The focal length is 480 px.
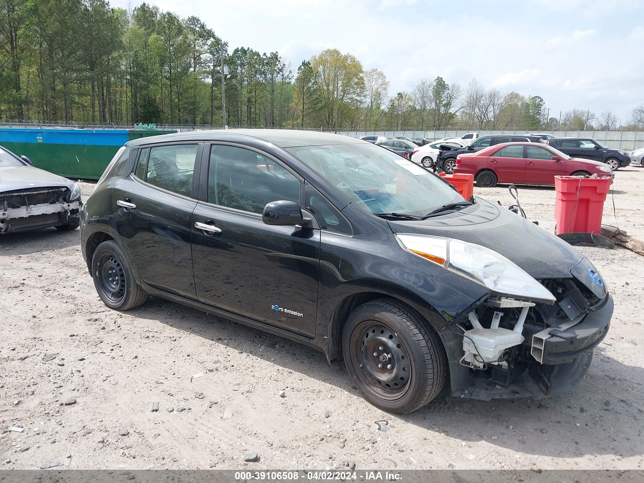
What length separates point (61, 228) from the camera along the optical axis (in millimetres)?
8805

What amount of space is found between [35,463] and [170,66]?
7115cm

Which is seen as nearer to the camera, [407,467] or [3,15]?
[407,467]

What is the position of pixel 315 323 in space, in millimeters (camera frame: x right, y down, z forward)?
(-44, 569, 3348)

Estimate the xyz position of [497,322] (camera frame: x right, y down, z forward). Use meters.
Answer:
(1.03, 0.47, 2.83)

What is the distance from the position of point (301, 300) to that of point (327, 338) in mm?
320

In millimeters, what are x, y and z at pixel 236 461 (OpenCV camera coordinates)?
(-484, 1241, 2729)

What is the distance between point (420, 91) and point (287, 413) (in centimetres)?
7557

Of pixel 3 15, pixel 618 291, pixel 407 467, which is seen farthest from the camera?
pixel 3 15

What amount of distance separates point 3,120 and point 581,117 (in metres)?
63.3

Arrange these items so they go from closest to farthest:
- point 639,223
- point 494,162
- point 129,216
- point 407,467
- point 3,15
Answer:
point 407,467 → point 129,216 → point 639,223 → point 494,162 → point 3,15

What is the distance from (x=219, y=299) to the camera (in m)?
3.89

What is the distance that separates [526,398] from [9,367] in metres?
3.91

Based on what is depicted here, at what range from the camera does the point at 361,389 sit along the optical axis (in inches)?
128

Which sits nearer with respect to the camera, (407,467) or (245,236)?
(407,467)

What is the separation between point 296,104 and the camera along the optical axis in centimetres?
7644

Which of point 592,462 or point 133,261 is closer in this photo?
point 592,462

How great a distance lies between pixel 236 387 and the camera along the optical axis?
3510 millimetres

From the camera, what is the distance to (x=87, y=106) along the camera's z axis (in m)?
60.5

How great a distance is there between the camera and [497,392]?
2879 mm

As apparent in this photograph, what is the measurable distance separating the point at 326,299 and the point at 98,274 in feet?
9.71

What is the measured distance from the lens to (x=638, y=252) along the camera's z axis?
7.07 meters

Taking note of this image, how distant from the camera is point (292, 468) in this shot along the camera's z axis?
2.66 m
